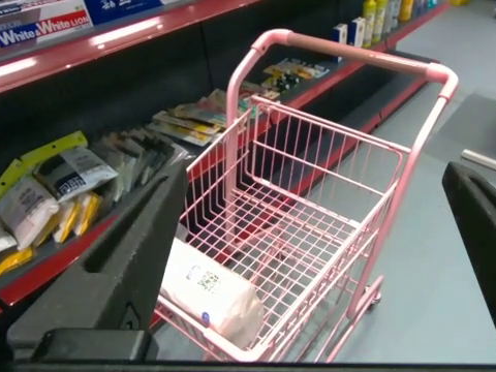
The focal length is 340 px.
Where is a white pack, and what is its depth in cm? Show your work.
Pixel: (211, 295)
Edges: (195, 318), (227, 269)
Span in pixels = √((227 - 195)² + (318 - 269)²) = 59 px
Actual span ≈ 7.4 cm
Depth = focal length × actual span / span in pixels = 340 × 7.4 / 59 = 42.6 cm
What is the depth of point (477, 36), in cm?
291.5
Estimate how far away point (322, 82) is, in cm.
135.7
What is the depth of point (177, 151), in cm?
101.6
